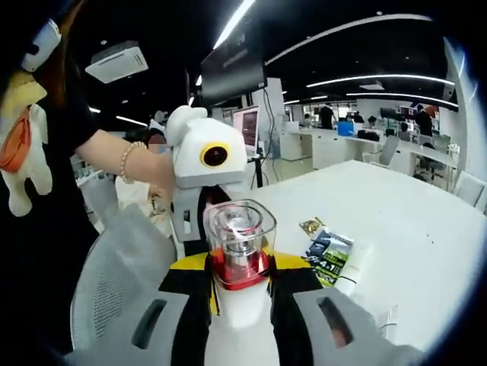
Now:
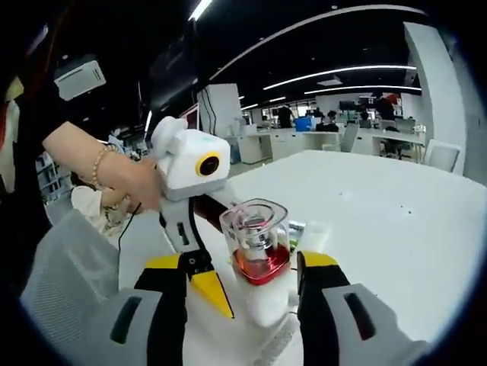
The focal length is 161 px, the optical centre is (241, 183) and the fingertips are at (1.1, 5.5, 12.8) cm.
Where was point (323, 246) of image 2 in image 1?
[365, 263]
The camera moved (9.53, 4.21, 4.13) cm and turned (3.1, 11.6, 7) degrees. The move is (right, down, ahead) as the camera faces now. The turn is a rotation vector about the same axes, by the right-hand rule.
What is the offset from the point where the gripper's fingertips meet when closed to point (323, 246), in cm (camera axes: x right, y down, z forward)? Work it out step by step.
Match in image 1: (365, 263)
Lens distortion: too large to triangulate
Depth ≈ 25.1 cm
Right of the camera ≈ 15.0 cm
Down from the camera ≈ 11.5 cm
Offset = (right, down, depth) − fingertips = (15.0, 11.5, 25.1) − (1.1, 5.5, 12.8) = (13.9, 6.0, 12.3) cm
Between the fingers? no
